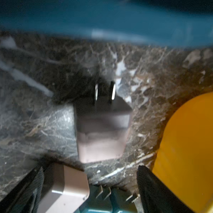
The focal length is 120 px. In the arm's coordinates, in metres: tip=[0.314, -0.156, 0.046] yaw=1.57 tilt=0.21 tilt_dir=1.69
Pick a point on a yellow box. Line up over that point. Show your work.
Yellow box: at (206, 138)
Going straight down, the gripper lands at: (83, 144)
Error right in the picture ~ 0.090 m
Error up in the picture ~ 0.024 m
Picture right, in the arm's axes = (cos(yaw), sin(yaw)) = (cos(1.57), sin(1.57)) = (0.001, 1.000)
Picture up, in the arm's axes = (-sin(yaw), cos(yaw)) = (-1.000, 0.001)
Move = error right * picture right + error up * picture up = 0.090 * (0.001, 1.000) + 0.024 * (-1.000, 0.001) = (-0.024, 0.090) m
Goal = tip + move = (0.314, -0.156) + (-0.024, 0.090) = (0.290, -0.066) m
Length of the move = sqrt((-0.024)**2 + 0.090**2) = 0.093 m
Lined up to begin with (within 0.02 m)? 0.093 >= 0.02, so no
